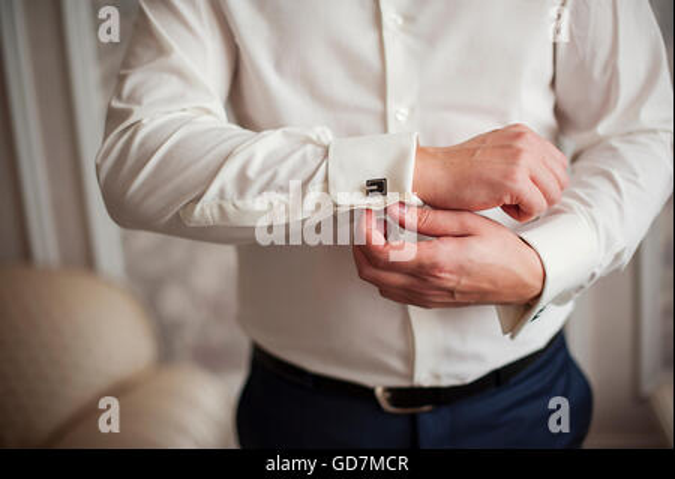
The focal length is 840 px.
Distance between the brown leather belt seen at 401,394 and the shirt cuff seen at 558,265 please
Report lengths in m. 0.219m.
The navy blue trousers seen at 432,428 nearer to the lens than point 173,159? No.
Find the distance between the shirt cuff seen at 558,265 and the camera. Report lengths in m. 0.738m.
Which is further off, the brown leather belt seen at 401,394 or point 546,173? The brown leather belt seen at 401,394.
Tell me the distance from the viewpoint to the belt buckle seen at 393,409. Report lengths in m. 0.854m.
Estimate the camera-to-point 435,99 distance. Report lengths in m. 0.795m.
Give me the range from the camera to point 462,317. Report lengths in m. 0.833m.
